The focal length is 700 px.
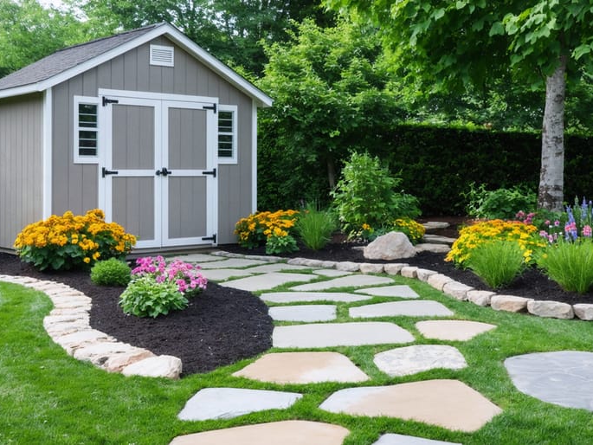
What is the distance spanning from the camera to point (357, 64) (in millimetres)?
12689

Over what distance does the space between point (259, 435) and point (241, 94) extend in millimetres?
7123

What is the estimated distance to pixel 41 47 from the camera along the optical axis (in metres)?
23.6

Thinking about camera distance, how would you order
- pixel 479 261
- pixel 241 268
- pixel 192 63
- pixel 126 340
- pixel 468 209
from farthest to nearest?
1. pixel 468 209
2. pixel 192 63
3. pixel 241 268
4. pixel 479 261
5. pixel 126 340

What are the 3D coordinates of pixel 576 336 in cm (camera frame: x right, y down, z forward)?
(171, 70, 424)

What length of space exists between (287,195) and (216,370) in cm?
760

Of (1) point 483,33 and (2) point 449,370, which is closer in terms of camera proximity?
(2) point 449,370

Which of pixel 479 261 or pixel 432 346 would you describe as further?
pixel 479 261

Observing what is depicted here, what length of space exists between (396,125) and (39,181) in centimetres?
560

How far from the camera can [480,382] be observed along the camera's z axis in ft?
10.6

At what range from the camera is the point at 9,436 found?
8.58 ft

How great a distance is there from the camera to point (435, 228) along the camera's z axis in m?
10.2

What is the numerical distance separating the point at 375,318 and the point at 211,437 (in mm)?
2270

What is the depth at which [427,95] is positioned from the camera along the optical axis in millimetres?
9295

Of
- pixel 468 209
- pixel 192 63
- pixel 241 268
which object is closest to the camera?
pixel 241 268

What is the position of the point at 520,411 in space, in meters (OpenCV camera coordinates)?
(0.92, 0.77, 2.84)

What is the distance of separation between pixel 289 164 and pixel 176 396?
797 centimetres

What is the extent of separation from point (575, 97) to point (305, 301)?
10324 mm

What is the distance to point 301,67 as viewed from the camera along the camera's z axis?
12750mm

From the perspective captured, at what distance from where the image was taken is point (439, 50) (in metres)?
8.30

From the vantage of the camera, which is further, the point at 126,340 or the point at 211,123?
the point at 211,123

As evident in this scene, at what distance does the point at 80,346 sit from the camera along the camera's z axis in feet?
12.5

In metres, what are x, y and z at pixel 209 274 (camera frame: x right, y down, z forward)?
(-0.85, 0.50, 6.73)
